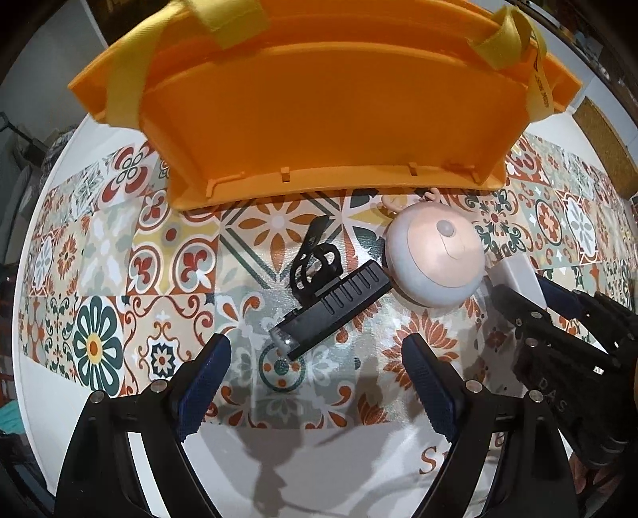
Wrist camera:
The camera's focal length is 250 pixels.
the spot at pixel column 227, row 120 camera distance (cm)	11
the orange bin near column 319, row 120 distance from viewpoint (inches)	5
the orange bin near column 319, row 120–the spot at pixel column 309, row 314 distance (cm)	11
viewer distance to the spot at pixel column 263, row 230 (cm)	17
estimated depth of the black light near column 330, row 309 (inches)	5
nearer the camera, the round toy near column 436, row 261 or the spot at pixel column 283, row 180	round toy near column 436, row 261
